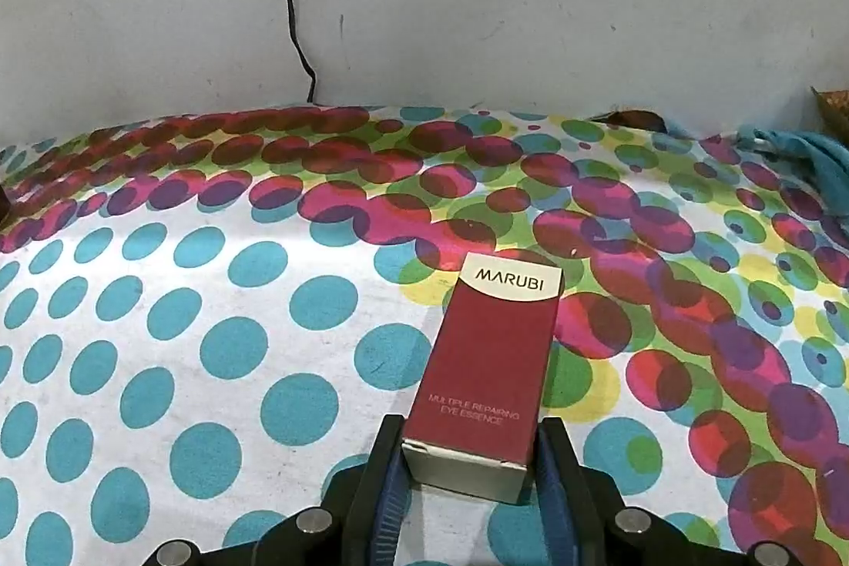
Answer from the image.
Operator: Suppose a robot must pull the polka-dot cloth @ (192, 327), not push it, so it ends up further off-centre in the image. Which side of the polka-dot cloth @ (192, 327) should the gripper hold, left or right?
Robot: left
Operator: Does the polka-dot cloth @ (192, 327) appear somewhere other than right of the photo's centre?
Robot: yes
